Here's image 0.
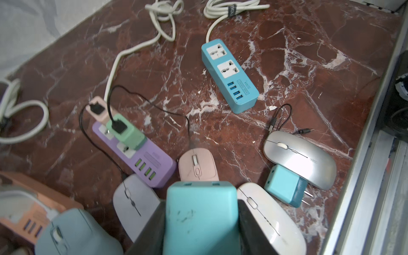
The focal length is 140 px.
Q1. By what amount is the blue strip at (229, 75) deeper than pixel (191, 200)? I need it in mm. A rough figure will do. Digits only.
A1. 204

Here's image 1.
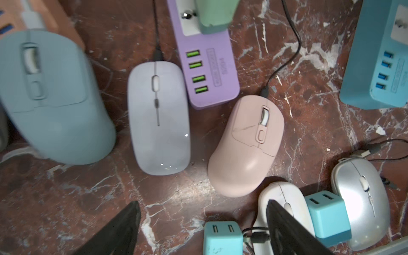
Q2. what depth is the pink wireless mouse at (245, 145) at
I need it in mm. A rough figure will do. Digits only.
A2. 138

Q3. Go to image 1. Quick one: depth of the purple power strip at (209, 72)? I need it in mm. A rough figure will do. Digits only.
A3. 134

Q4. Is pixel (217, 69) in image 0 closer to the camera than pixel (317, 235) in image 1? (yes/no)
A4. No

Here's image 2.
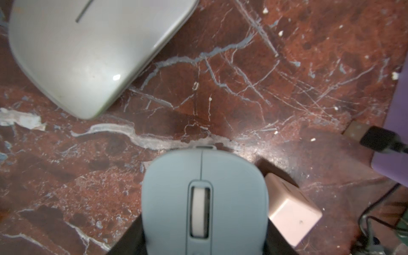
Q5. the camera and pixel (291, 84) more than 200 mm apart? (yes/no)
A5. No

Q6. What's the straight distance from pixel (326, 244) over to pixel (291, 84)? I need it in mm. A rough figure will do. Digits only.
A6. 164

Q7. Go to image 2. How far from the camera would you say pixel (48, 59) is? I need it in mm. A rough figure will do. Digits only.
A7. 71

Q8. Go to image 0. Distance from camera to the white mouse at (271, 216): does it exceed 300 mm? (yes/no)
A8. No

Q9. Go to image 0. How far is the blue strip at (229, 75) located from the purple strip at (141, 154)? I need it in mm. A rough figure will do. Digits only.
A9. 209

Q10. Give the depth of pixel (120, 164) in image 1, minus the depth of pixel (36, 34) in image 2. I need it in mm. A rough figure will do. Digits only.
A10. 93

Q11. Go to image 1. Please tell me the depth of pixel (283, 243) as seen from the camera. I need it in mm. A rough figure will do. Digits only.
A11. 77

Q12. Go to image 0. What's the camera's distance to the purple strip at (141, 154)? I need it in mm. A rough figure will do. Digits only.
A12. 230

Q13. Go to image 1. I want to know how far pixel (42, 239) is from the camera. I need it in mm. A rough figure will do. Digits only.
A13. 157

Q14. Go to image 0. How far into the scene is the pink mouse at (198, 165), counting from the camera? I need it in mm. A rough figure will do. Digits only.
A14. 219

